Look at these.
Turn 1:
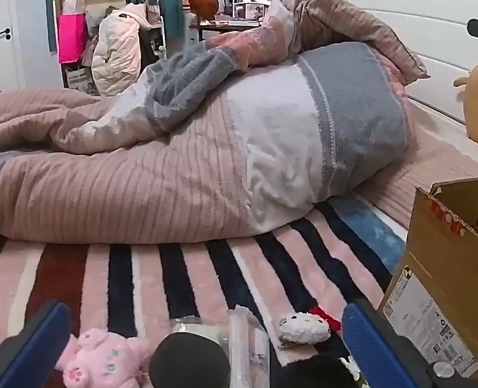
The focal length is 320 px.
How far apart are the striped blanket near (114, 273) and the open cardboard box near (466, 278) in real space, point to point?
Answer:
39.5 centimetres
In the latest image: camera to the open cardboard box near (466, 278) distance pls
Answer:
20.0 centimetres
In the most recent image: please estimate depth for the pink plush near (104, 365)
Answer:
23.8 centimetres
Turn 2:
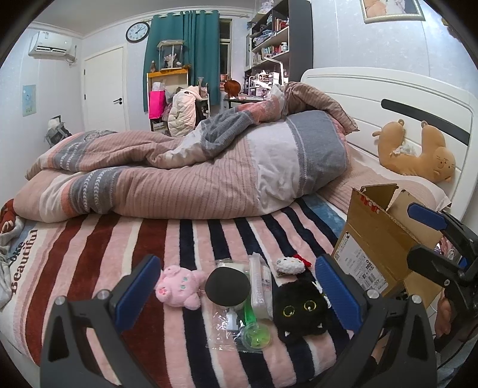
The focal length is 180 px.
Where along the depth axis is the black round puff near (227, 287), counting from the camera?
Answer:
25.0 centimetres
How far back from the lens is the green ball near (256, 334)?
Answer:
21.5 centimetres
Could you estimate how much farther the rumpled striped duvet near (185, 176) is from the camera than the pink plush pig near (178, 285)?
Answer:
18.9 centimetres
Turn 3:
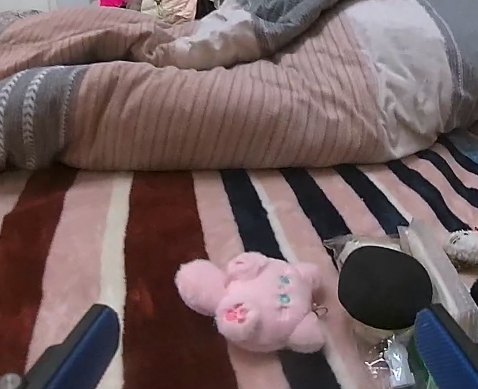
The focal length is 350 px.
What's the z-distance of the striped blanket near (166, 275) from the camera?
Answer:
28.3 centimetres
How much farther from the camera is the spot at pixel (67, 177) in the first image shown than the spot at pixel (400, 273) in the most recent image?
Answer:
17.7 centimetres
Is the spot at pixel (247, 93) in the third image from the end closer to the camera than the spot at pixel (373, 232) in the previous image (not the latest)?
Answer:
no
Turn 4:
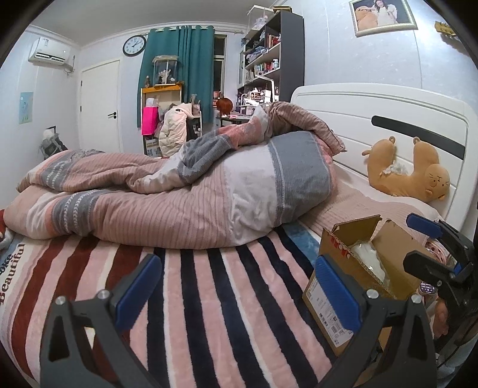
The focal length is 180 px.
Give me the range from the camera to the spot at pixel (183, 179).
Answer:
54.0 centimetres
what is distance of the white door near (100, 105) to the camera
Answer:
209.1 centimetres
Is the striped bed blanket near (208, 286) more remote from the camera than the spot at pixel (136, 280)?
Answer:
yes
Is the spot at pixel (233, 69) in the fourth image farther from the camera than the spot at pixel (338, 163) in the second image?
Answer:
yes
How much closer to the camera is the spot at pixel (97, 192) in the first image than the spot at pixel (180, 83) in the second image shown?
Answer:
188.8 centimetres
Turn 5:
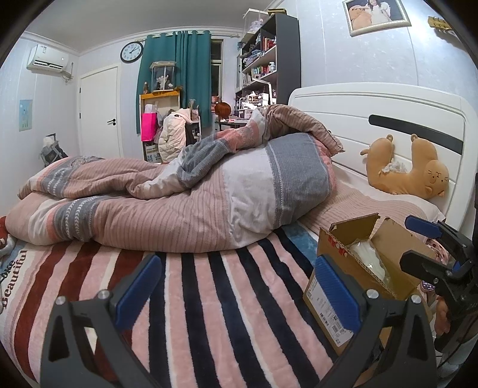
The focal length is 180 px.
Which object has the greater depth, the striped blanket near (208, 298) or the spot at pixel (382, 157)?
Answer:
the spot at pixel (382, 157)
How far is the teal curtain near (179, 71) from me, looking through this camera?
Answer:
222.7 centimetres
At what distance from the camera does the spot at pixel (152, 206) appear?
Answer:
44.8 centimetres
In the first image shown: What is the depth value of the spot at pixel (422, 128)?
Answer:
70.4 centimetres
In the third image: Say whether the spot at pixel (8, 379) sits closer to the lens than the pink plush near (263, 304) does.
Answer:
yes
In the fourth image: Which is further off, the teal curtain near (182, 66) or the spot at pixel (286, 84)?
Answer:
the teal curtain near (182, 66)
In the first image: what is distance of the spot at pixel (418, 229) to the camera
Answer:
25.5 centimetres
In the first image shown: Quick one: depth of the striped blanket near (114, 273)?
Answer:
39.1 centimetres
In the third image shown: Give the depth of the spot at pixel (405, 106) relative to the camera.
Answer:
41.6 centimetres
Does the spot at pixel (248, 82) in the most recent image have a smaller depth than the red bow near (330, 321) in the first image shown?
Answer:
no
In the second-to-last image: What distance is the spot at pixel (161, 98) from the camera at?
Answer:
232.1 centimetres
